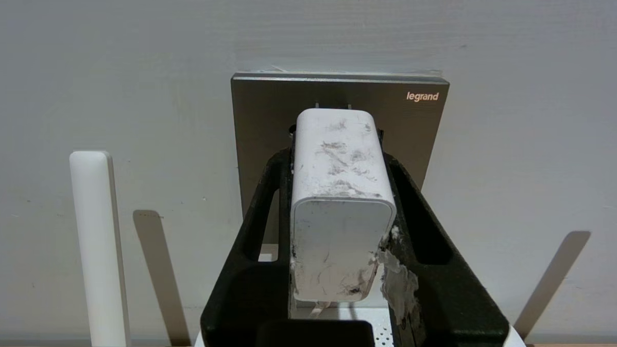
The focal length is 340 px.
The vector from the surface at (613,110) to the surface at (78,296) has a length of 29.6 cm.
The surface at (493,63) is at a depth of 13.1 cm.
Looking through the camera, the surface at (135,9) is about 11.8 cm away.
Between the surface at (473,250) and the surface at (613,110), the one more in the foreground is the surface at (613,110).
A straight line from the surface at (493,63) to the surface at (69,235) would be 21.7 cm long.
